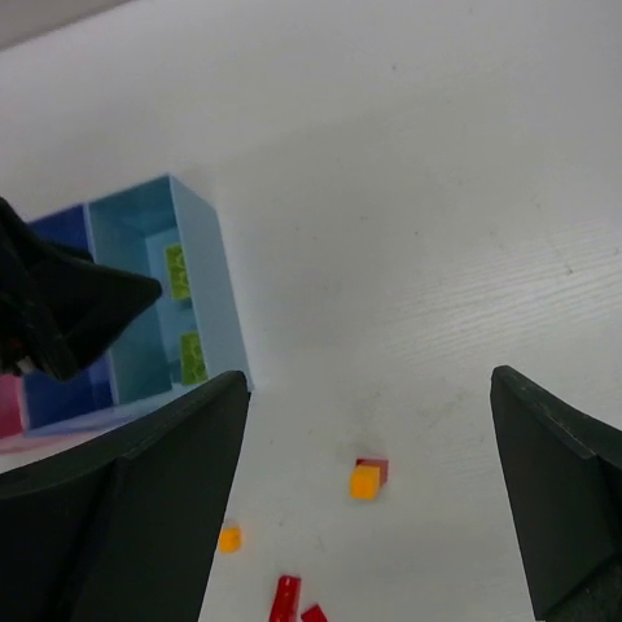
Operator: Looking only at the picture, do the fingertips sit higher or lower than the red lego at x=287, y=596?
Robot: higher
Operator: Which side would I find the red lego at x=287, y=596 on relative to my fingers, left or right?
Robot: left
